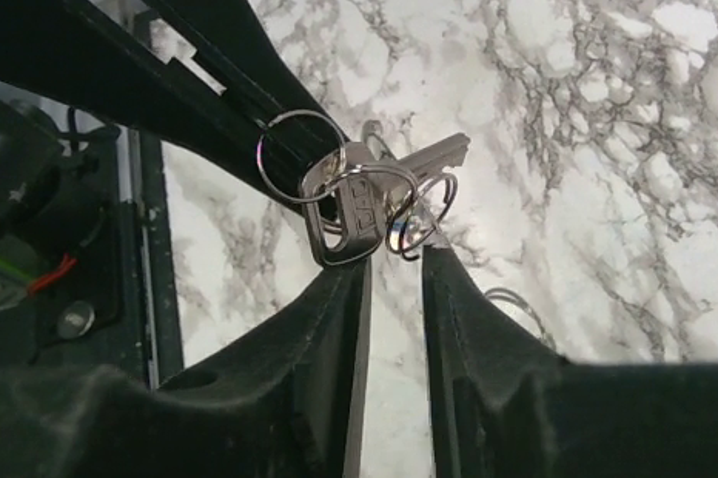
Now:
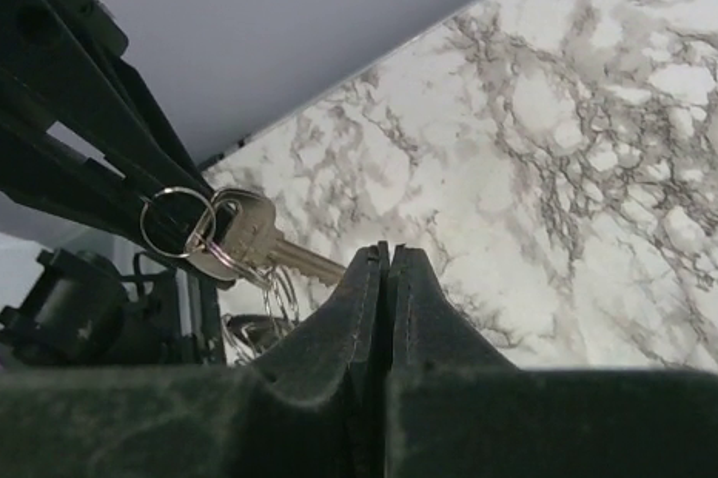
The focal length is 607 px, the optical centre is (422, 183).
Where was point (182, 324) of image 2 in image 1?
[121, 189]
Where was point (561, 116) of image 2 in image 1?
[557, 35]
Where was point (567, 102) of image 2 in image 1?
[565, 21]
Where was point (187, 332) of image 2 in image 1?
[126, 198]
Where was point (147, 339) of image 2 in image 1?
[84, 202]
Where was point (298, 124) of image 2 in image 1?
out of view
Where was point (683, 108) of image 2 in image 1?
[682, 52]
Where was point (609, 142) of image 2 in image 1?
[602, 73]
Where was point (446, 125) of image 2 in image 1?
[432, 21]
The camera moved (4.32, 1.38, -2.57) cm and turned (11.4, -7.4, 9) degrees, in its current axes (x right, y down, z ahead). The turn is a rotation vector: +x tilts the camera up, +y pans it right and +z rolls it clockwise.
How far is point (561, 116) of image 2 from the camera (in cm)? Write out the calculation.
In image 1: (557, 35)
Lens distortion: small
With the camera's turn undone = (557, 35) rotated by (-11.4, 7.4, -9) degrees = (620, 130)
Shift in x = 620 - 561 = 59 px
Pixels from centre = 620 - 422 = 198 px
Depth = (focal length * move right - pixels from centre * move ahead) / shift = (607 * 4.32 - 198 * (-2.57)) / 59 = (2622.24 - (-508.86)) / 59 = 3131.1 / 59 = 53.1 cm
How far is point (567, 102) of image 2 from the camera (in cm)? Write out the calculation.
In image 1: (565, 21)
Lens distortion: small
With the camera's turn undone = (565, 21) rotated by (-11.4, 7.4, -9) degrees = (626, 115)
Shift in x = 626 - 567 = 59 px
Pixels from centre = 626 - 422 = 204 px
Depth = (focal length * move right - pixels from centre * move ahead) / shift = (607 * 4.32 - 204 * (-2.57)) / 59 = (2622.24 - (-524.28)) / 59 = 3146.52 / 59 = 53.3 cm
